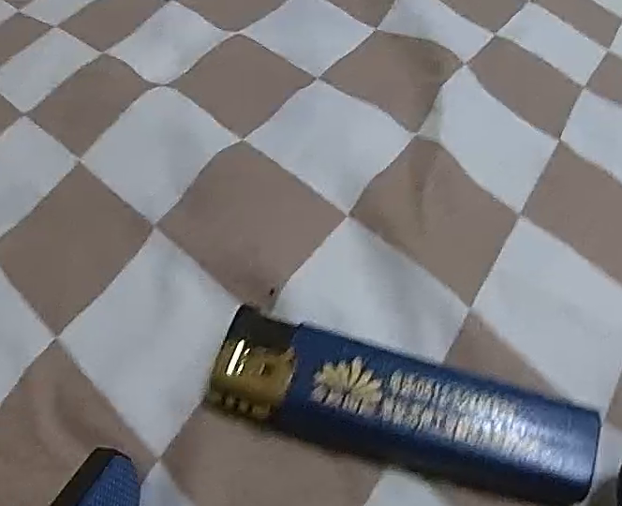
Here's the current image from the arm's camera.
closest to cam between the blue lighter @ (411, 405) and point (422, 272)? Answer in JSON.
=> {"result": "blue lighter @ (411, 405)"}
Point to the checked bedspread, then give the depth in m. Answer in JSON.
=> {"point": [378, 69], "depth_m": 0.18}
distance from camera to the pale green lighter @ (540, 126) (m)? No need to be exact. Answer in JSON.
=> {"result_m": null}
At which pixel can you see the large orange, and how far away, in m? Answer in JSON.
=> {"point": null, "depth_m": null}
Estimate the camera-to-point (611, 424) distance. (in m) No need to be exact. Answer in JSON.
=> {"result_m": 0.11}
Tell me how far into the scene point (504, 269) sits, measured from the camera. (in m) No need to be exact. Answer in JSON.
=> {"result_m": 0.14}
